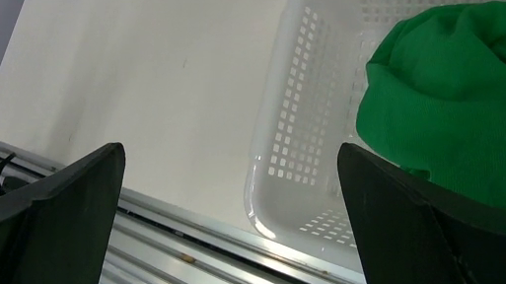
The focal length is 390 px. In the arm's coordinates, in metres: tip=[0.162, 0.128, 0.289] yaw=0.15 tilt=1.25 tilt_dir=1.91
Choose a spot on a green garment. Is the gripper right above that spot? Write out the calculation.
Green garment: at (458, 88)
Going straight down, the gripper lands at: (373, 201)
Gap right in the image ≈ 0.087 m
Gap up in the image ≈ 0.066 m
Image right, in the arm's axes = (cos(yaw), sin(yaw)) = (cos(0.15), sin(0.15)) = (0.989, 0.149)
Image up, in the arm's axes = (-sin(yaw), cos(yaw)) = (-0.149, 0.989)
Move = gap right × image right + gap up × image up = 0.087 × (0.989, 0.149) + 0.066 × (-0.149, 0.989) = (0.076, 0.078) m
Goal = tip + move = (0.162, 0.128) + (0.076, 0.078) = (0.238, 0.206) m
Distance to move = √(0.076² + 0.078²) = 0.109 m
Lined up (within 0.02 m)? 0.109 ≥ 0.02, so no
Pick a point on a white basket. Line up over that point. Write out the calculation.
White basket: at (310, 58)
Going straight down, the gripper lands at: (373, 201)
Gap right in the image ≈ -0.030 m
Gap up in the image ≈ 0.131 m
Image right, in the arm's axes = (cos(yaw), sin(yaw)) = (cos(0.15), sin(0.15)) = (0.989, 0.149)
Image up, in the arm's axes = (-sin(yaw), cos(yaw)) = (-0.149, 0.989)
Move = gap right × image right + gap up × image up = -0.030 × (0.989, 0.149) + 0.131 × (-0.149, 0.989) = (-0.049, 0.125) m
Goal = tip + move = (0.162, 0.128) + (-0.049, 0.125) = (0.113, 0.253) m
Distance to move = √((-0.049)² + 0.125²) = 0.134 m
Lined up already (within 0.02 m)? 0.134 ≥ 0.02, so no
